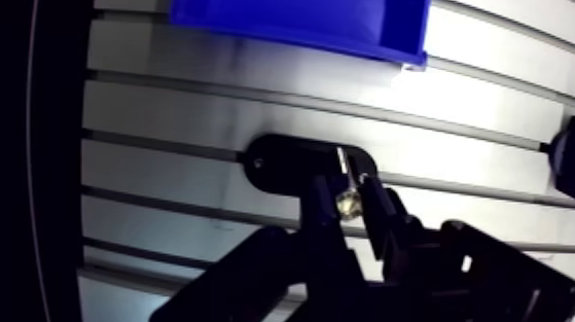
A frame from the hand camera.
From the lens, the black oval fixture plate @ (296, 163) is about 11.6 inches away.
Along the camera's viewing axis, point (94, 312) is 12.7 inches out.
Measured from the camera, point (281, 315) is 12.9 inches away.
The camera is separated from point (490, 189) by 12.9 inches.
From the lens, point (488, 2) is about 11.1 inches away.
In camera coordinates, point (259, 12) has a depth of 11.1 inches.
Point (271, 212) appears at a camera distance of 12.5 inches.
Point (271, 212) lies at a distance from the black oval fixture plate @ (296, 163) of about 2.0 inches.
